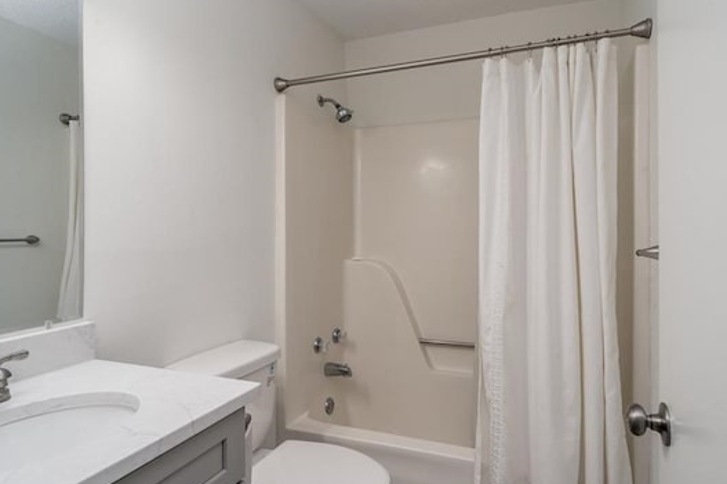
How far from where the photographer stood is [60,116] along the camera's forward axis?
42.8 inches

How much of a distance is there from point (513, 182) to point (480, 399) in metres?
0.85

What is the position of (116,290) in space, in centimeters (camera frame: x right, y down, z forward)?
(-71, 14, 121)

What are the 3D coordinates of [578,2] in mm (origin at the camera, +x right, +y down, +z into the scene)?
(1106, -1229, 2005)

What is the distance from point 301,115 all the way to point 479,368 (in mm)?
1466

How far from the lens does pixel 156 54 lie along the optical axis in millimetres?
1328

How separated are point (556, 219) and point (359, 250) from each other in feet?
4.50

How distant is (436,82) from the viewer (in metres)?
2.33

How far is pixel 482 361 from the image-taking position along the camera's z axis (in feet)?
4.93

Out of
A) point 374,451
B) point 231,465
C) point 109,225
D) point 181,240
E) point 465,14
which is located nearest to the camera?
point 231,465

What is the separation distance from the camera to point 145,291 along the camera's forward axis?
1294 millimetres

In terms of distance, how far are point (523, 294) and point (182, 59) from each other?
148 centimetres

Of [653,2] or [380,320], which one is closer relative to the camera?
[653,2]

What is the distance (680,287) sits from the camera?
623mm

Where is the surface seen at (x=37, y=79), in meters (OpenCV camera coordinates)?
(-0.81, -0.40, 1.05)

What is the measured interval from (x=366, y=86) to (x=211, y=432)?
2.21m

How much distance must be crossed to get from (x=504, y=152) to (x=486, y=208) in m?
0.22

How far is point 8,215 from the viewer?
1.00 meters

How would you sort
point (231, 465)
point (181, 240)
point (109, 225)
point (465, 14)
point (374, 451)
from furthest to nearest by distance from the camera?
point (465, 14) → point (374, 451) → point (181, 240) → point (109, 225) → point (231, 465)

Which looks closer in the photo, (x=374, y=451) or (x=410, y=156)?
(x=374, y=451)

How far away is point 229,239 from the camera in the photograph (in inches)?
64.4

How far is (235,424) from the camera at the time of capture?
2.81ft

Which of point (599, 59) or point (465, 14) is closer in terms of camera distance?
point (599, 59)
